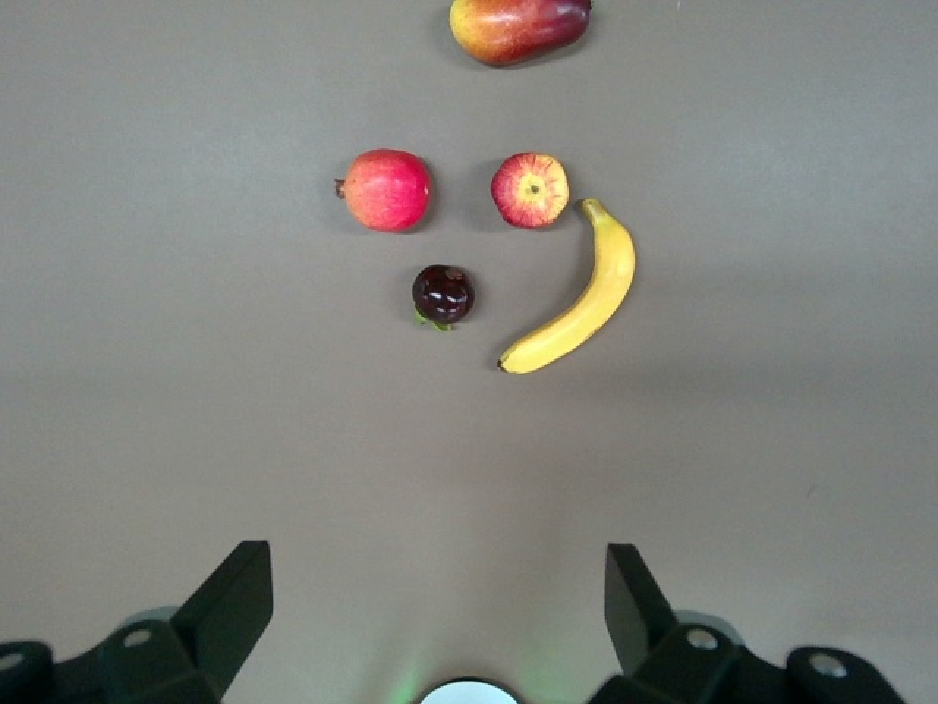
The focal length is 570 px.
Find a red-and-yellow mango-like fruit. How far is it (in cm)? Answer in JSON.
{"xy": [500, 33], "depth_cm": 48.9}
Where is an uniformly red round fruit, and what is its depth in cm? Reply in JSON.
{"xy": [386, 184], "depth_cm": 50.4}
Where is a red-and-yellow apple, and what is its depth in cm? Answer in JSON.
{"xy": [529, 184], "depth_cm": 50.5}
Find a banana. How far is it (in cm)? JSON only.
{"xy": [601, 299], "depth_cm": 55.4}
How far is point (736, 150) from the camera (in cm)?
55.2
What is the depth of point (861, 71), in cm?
53.2
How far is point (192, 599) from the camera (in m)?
0.119
